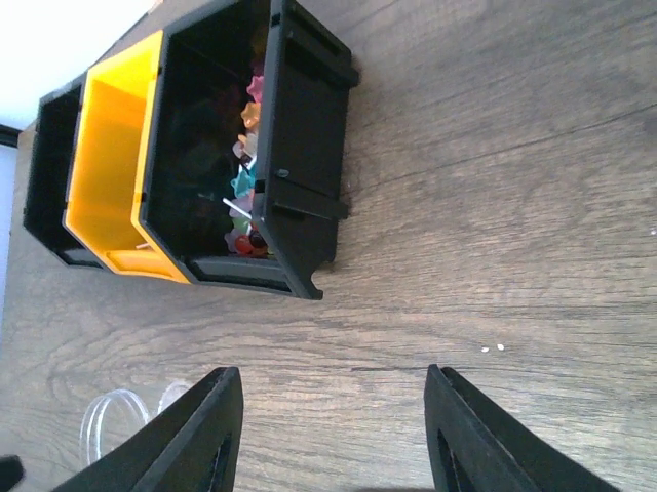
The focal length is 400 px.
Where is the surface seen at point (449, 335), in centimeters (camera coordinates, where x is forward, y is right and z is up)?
(21.3, 6.5, -4.8)

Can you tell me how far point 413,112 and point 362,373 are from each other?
0.161m

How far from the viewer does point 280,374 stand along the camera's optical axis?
0.282m

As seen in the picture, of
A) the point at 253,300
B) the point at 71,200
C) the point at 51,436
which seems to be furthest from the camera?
the point at 51,436

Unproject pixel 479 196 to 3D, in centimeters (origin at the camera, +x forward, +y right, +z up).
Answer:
(21.1, 8.1, 2.6)

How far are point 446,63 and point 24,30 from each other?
58.2 centimetres

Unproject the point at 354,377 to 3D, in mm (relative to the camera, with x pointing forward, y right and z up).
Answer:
(245, 17, -81)

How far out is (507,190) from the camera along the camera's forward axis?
0.204 metres

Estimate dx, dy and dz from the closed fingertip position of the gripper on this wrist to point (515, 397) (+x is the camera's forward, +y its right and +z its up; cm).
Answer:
(9.5, 8.9, -3.8)

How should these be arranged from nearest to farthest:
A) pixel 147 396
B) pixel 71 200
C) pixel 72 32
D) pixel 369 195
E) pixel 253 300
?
1. pixel 369 195
2. pixel 253 300
3. pixel 71 200
4. pixel 147 396
5. pixel 72 32

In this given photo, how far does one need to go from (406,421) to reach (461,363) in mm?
47

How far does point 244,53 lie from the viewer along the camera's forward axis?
0.289 m

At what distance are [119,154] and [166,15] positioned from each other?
0.614ft

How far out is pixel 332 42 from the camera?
0.786 feet

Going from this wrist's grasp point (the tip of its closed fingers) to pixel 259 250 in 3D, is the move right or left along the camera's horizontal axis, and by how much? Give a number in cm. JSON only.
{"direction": "left", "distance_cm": 5.0}

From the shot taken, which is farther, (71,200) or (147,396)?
(147,396)

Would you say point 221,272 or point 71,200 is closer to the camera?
point 221,272

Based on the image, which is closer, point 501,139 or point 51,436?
point 501,139

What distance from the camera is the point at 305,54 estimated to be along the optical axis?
22.2cm

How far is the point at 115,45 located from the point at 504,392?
614 mm

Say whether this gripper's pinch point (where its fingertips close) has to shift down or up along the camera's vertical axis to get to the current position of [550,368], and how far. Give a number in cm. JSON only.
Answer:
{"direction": "down", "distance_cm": 2.2}

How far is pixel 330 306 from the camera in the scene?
0.862 ft

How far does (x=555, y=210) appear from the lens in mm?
189

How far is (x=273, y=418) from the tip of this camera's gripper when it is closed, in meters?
0.209

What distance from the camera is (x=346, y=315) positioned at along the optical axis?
254 mm

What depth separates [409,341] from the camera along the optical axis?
0.743ft

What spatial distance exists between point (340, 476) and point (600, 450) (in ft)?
0.466
